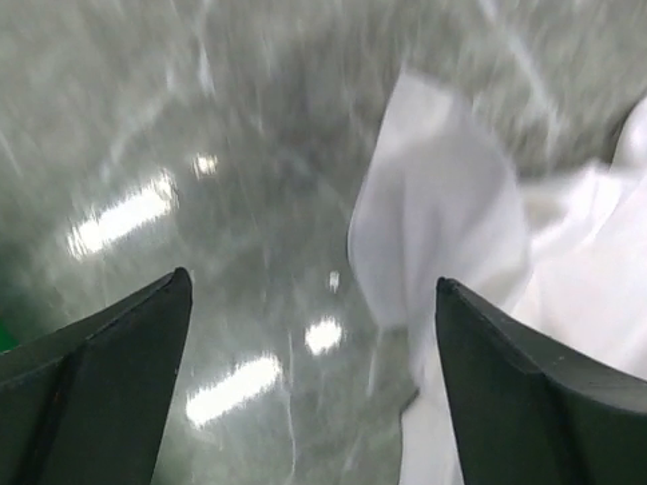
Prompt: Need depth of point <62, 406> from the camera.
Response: 0.082 metres from the camera.

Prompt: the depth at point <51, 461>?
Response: It's roughly 0.080 metres from the lens.

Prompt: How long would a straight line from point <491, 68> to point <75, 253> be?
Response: Looks like 0.226 metres.

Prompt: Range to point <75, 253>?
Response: 0.249 metres or so.

